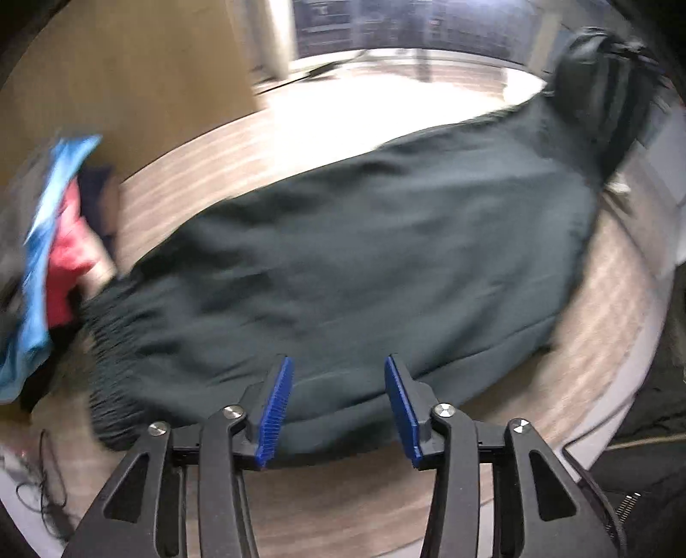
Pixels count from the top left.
In the depth comparison of the spot at pixel (231, 209) and the spot at pixel (269, 108), the closer one is the spot at pixel (231, 209).
Of the two, the spot at pixel (179, 204) and the spot at pixel (325, 285), the one nearest the camera is the spot at pixel (325, 285).
Between the spot at pixel (173, 209) and the spot at pixel (401, 126), the lens is nearest to the spot at pixel (173, 209).
The depth at the spot at pixel (330, 115) is 338 millimetres.
